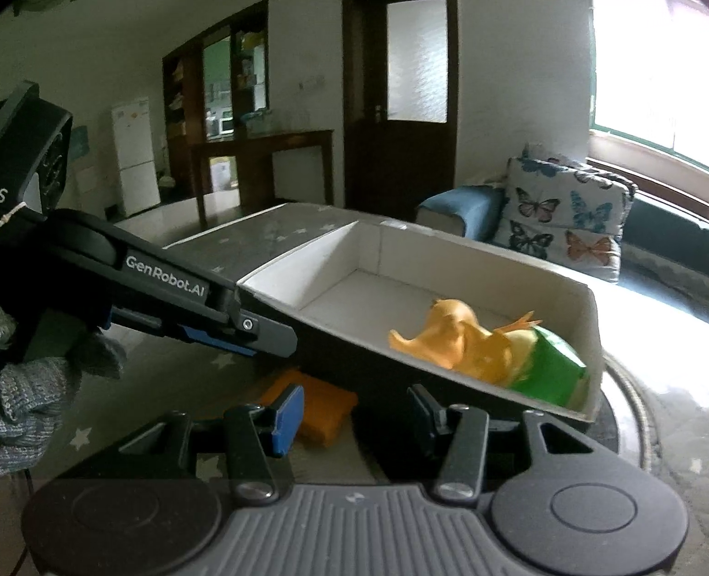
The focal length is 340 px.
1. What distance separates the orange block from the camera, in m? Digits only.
0.22
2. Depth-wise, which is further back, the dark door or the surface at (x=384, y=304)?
dark door
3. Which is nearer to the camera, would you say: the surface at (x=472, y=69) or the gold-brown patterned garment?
gold-brown patterned garment not found
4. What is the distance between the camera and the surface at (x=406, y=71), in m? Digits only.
2.16
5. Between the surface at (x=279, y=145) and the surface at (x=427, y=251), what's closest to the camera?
surface at (x=427, y=251)
